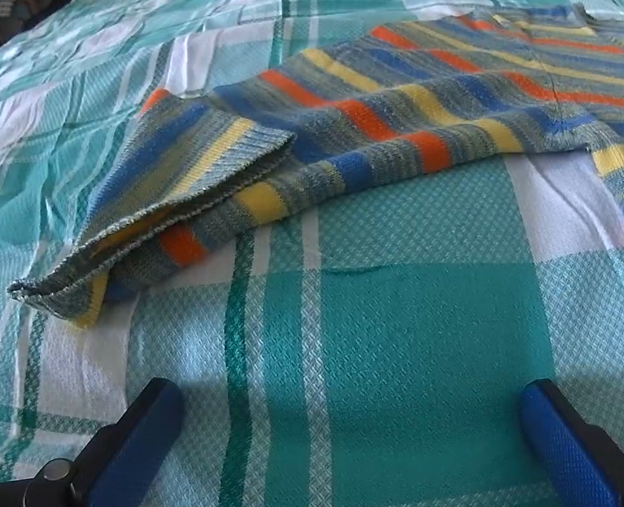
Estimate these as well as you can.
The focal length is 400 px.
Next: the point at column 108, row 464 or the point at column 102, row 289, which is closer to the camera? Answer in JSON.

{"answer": "point at column 108, row 464"}

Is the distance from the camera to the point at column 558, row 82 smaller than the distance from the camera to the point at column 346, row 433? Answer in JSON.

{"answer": false}

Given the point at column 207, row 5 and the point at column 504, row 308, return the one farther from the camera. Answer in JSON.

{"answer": "point at column 207, row 5"}

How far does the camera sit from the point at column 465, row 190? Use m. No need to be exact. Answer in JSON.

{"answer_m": 0.13}

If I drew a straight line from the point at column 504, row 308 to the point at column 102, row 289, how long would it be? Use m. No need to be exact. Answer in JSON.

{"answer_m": 0.12}

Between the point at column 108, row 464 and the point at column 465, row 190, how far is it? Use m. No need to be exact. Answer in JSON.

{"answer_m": 0.13}

